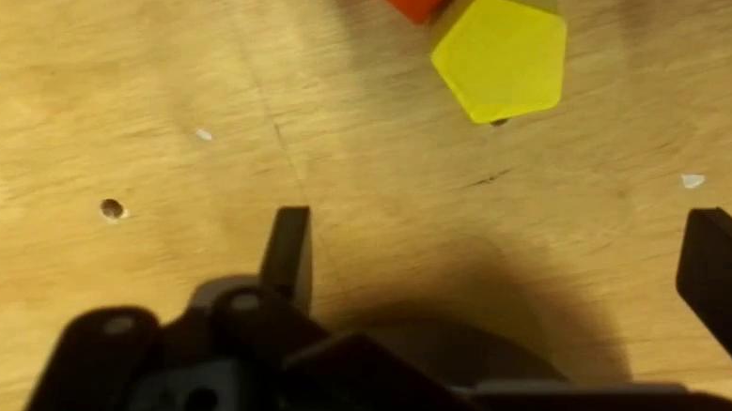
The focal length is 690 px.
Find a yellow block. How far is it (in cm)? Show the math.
Pixel: (500, 27)
Edges: (434, 43), (565, 48)
Apparent size = sqrt((565 - 434)^2 + (48 - 43)^2) = 131 px
Real size: about 3.6 cm
Depth = focal length * real size / apparent size = 690 * 3.6 / 131 = 19.0 cm
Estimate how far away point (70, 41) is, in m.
0.249
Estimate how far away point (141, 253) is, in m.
0.292
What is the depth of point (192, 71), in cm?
25.0
